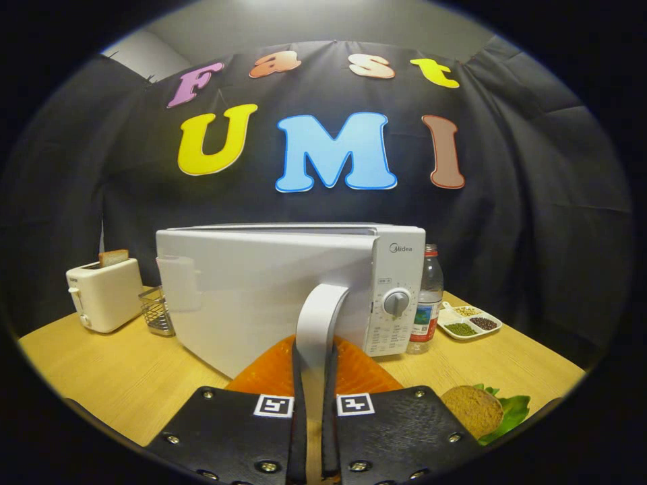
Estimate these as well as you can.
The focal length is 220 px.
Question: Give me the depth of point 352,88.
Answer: 57.7 cm

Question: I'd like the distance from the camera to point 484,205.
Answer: 59.4 cm

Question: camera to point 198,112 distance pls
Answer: 59.5 cm

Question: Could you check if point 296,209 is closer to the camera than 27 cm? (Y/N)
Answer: N

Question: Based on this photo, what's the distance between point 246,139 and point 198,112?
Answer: 30.5 cm

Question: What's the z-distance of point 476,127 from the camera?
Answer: 56.5 cm

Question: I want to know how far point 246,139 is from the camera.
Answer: 59.2 cm

